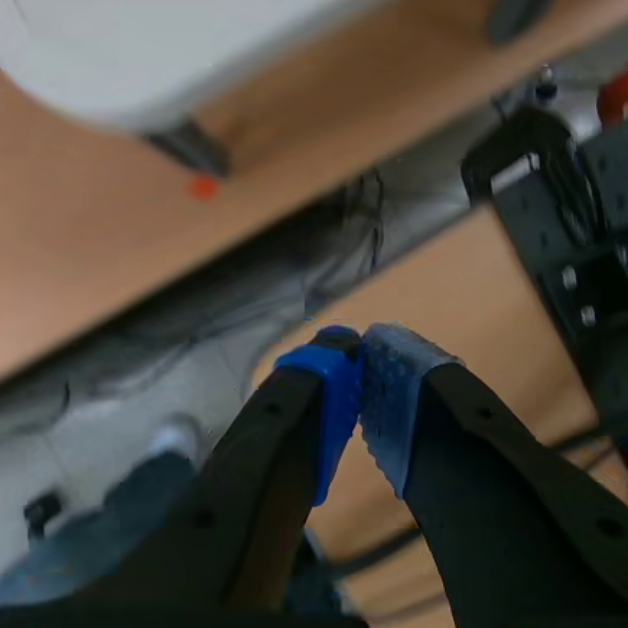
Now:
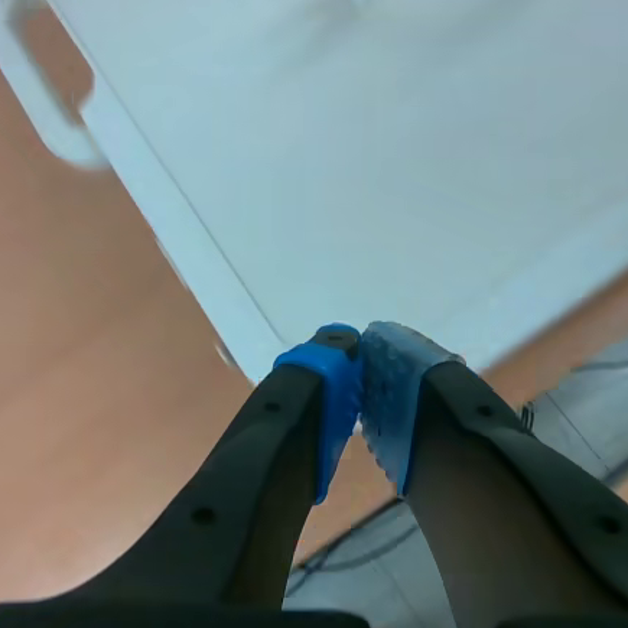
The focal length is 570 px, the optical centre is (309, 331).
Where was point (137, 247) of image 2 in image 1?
out of view
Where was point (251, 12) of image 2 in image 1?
out of view
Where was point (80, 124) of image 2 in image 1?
out of view
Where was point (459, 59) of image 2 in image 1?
out of view
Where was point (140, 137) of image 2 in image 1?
out of view
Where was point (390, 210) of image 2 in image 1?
out of view
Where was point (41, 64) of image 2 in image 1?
out of view
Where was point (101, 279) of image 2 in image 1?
out of view
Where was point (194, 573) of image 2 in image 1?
on the gripper
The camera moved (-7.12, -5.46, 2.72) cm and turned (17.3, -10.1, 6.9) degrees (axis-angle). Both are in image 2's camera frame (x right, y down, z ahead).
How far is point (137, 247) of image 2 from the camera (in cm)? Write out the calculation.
In image 1: out of view, so can't triangulate
Depth by eye: about 53.4 cm
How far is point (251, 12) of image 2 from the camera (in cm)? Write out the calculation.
In image 1: out of view, so can't triangulate
Depth by eye: about 28.2 cm
